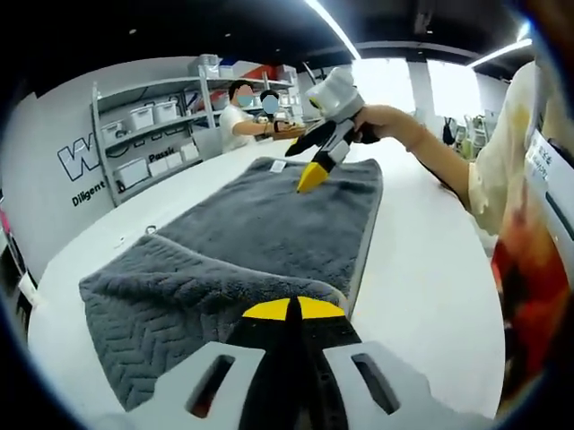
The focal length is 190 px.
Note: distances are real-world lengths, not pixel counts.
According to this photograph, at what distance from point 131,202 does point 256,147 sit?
790 millimetres

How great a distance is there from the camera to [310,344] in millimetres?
66

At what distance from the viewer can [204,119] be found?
2.628 m

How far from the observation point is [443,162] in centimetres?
24.0

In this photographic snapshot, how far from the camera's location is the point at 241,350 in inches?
2.42

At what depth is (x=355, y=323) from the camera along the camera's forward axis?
110 millimetres

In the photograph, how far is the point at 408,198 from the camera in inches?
9.70

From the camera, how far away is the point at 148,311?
0.120 meters

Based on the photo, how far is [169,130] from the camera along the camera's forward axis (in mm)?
2200

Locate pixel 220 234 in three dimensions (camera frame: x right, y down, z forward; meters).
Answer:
(-0.093, 0.027, 0.239)

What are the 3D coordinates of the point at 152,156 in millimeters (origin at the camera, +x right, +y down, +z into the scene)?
(-1930, -811, 2060)

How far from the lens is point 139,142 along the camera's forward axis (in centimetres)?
182.5

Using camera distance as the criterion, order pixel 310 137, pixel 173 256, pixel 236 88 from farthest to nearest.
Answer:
pixel 236 88 > pixel 310 137 > pixel 173 256

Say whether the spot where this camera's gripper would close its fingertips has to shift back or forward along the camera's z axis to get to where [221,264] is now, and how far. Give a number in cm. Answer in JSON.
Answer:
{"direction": "forward", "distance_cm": 5.0}

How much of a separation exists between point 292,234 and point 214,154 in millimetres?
1739

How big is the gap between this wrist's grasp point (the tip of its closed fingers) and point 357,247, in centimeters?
8.6

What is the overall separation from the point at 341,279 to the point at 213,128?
1.906m

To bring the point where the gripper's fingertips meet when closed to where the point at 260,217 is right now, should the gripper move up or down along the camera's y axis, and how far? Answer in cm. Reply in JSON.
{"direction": "up", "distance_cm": 4.6}

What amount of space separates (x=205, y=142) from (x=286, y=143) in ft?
3.311

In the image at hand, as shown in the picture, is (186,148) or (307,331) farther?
(186,148)

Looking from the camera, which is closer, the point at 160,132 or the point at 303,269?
the point at 303,269

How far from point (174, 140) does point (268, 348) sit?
3081 millimetres

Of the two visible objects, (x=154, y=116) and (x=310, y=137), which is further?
(x=154, y=116)

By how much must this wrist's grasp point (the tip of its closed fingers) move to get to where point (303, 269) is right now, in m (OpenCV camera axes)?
(0.014, -0.002, 0.038)

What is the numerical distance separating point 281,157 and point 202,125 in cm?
276.8

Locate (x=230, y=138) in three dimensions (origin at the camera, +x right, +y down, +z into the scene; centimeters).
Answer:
(-51.1, -64.9, 148.1)

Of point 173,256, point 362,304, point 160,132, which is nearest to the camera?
point 362,304
